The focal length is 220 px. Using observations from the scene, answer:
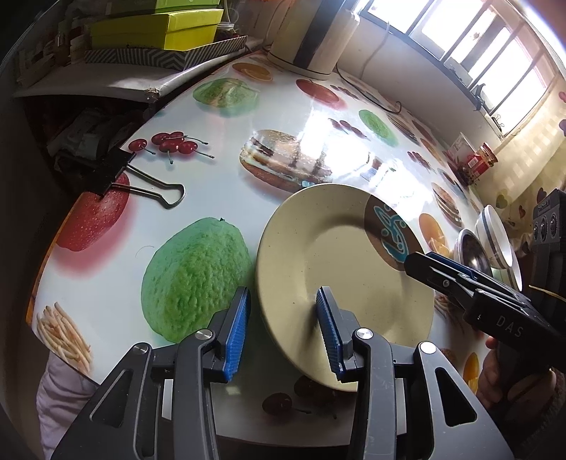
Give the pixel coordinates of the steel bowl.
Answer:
(472,251)

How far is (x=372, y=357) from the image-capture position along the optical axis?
61 mm

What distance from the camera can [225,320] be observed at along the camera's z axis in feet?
0.280

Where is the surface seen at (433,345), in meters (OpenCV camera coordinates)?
(0.059, 0.041, 0.061)

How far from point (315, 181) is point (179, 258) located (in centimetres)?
13.9

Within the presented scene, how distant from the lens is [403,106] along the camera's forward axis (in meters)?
0.526

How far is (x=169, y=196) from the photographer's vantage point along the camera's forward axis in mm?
148

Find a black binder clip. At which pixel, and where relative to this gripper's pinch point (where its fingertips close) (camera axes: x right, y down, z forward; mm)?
[120, 173], offset (-135, -89, 8)

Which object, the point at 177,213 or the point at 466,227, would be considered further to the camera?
the point at 466,227

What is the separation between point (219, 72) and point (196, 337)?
0.346 meters

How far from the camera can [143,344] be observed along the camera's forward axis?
63mm

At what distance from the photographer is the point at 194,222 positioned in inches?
5.75

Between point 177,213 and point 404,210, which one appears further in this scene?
point 404,210

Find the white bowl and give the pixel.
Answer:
(495, 237)

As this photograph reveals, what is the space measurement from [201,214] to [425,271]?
0.550ft

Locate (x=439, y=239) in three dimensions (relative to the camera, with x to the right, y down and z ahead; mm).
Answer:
(217, 2, 242)

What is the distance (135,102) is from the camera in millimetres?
207

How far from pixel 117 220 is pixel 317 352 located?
0.157 meters

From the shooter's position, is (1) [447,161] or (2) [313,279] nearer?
(2) [313,279]

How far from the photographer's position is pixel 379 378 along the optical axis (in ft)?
0.167
